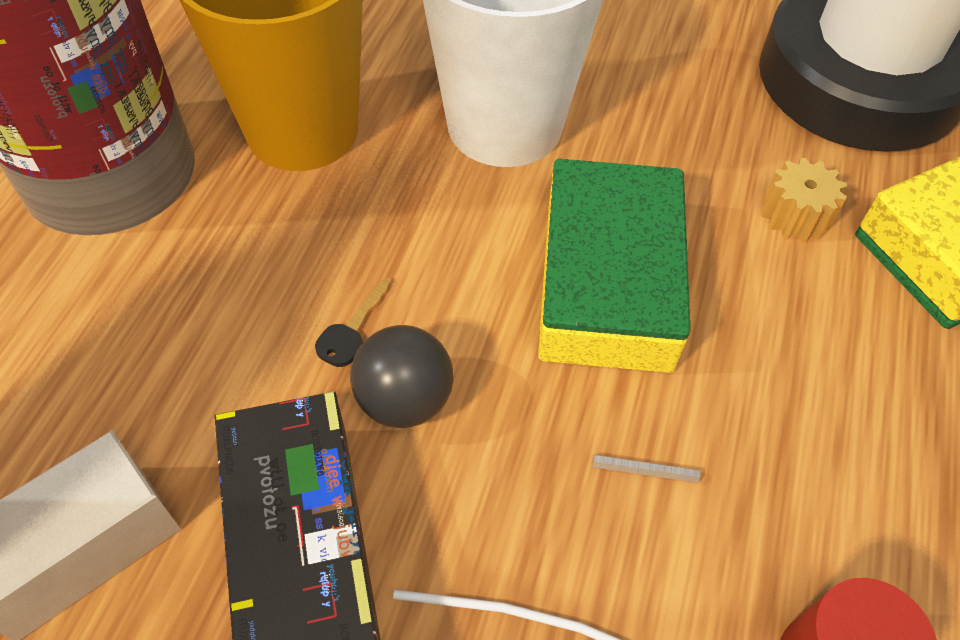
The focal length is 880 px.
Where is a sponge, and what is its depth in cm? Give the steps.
Location: (615, 267)
Edges: (545, 260), (687, 270)
Apparent size = sqrt((687 - 545)^2 + (270 - 260)^2) = 142 px
Actual size ≈ 6.2 cm
Distance from the camera = focal length * actual size / apparent size = 880 * 6.2 / 142 = 38.4 cm
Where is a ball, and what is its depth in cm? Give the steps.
Location: (401, 376)
Edges: (350, 376), (452, 376)
Apparent size = 452 - 350 = 102 px
Actual size ≈ 4.1 cm
Distance from the camera = focal length * actual size / apparent size = 880 * 4.1 / 102 = 35.4 cm
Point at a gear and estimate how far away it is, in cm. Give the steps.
Location: (803, 199)
Edges: (782, 237), (823, 162)
Apparent size = sqrt((823 - 782)^2 + (237 - 162)^2) = 85 px
Actual size ≈ 4.2 cm
Distance from the camera = focal length * actual size / apparent size = 880 * 4.2 / 85 = 43.5 cm
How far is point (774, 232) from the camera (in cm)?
44.0
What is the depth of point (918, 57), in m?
0.45
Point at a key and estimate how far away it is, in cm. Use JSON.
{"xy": [348, 333], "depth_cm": 39.8}
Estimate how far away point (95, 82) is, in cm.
36.7
